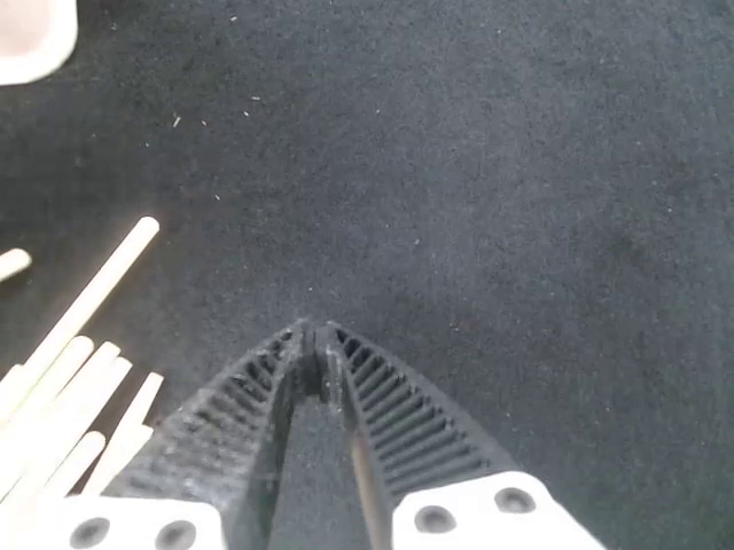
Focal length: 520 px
Can you tell how far point (80, 183) is from the camera (inches)? Reply in plain English.
=> Roughly 6.3 inches from the viewpoint.
Taking 2.8 inches as the threshold, is point (139, 162) beyond it from the camera? Yes or no?
=> yes
What is the true 3D distance from point (142, 38) to point (124, 220) (inches)? Reply in plain English.
=> Approximately 2.4 inches.
How much distance separates the camera from point (580, 288) (inches)? Reply in plain English.
=> Close to 6.2 inches.
For this image, determine the depth of point (467, 222). I need it in inches. Reply in plain English.
=> Approximately 6.3 inches.
What's the camera's distance to point (124, 220) (inches)? Reply in plain English.
=> Its depth is about 6.2 inches.
